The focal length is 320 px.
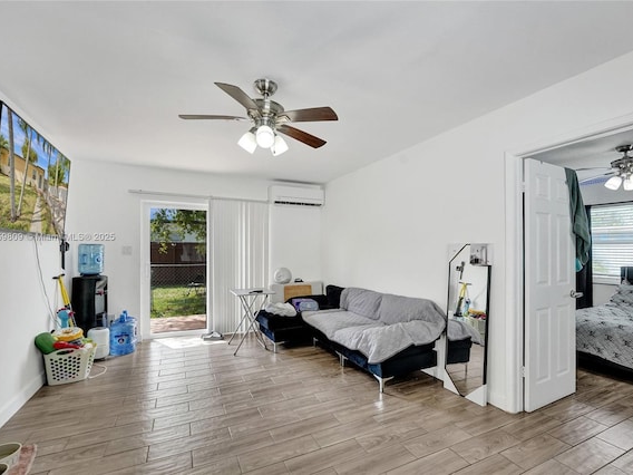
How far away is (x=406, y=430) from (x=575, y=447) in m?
1.09

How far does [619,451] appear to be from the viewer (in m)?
2.02

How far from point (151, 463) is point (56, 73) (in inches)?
103

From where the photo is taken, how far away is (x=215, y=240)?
506 cm

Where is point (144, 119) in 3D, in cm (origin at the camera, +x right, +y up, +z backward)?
(-155, 107, -299)

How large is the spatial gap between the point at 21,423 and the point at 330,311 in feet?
10.3

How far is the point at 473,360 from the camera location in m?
2.80

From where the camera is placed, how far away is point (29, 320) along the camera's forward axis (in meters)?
2.96

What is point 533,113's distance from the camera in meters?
2.41

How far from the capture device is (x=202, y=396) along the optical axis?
2920 mm

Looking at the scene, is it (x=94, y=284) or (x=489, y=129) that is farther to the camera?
(x=94, y=284)

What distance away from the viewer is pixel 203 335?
4916 millimetres

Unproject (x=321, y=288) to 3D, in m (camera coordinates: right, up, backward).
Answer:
(0.10, -0.87, -5.54)

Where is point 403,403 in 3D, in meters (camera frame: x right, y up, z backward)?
(0.75, -1.41, -2.71)

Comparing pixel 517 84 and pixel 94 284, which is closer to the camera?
pixel 517 84

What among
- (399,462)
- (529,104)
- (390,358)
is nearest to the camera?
(399,462)

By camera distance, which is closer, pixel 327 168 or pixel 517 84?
pixel 517 84

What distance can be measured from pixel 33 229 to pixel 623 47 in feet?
14.7

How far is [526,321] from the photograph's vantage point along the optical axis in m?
2.57

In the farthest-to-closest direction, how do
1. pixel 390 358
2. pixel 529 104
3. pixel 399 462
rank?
1. pixel 390 358
2. pixel 529 104
3. pixel 399 462

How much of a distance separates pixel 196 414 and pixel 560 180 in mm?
3669

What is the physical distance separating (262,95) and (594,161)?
3.48 m

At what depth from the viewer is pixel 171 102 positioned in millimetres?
2619
